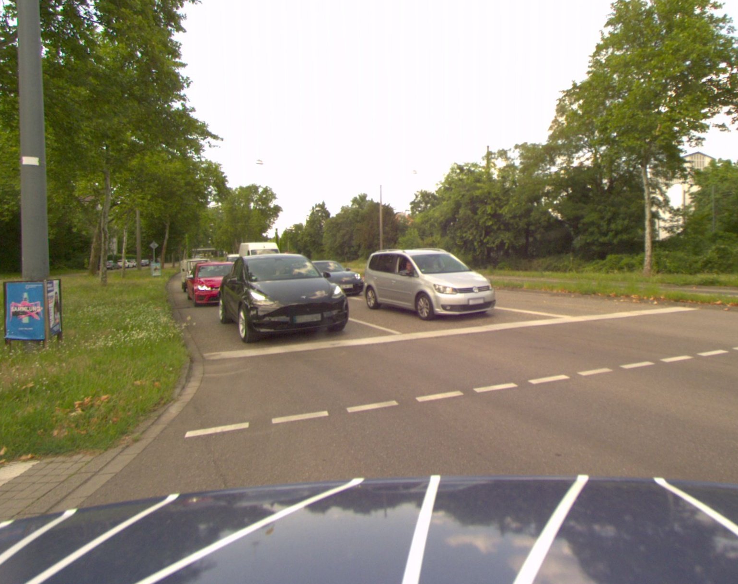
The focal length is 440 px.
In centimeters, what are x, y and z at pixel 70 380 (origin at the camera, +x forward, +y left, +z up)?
(629, 368, -107)

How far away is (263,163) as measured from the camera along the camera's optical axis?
30607 millimetres

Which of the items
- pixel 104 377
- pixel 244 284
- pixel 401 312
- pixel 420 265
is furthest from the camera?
pixel 420 265

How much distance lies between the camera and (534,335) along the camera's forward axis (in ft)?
26.4

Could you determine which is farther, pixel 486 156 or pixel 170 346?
pixel 486 156

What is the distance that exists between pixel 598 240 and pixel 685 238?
5.98 meters

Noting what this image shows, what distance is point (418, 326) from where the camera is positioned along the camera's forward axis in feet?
32.5

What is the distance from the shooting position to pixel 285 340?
807 centimetres

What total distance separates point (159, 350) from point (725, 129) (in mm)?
23462

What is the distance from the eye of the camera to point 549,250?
3110cm

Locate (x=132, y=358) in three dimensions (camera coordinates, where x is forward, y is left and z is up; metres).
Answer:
(6.84, 3.24, -0.89)

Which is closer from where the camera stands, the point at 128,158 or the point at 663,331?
the point at 663,331

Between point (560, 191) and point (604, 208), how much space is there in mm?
4707

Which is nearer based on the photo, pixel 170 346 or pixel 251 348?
pixel 170 346

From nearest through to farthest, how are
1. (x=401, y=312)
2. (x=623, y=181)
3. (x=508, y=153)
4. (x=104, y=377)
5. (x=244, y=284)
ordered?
(x=104, y=377) → (x=244, y=284) → (x=401, y=312) → (x=623, y=181) → (x=508, y=153)

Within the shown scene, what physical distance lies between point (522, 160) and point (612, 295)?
56.4 feet

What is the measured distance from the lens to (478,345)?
7.63 metres

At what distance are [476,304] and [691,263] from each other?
19.7 metres

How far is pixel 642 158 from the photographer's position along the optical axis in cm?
1998

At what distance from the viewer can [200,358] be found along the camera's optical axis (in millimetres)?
8144

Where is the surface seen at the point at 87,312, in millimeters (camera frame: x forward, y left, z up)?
(13710, 7676, -502)

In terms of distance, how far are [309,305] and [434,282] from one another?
10.1ft

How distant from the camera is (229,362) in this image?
7650mm
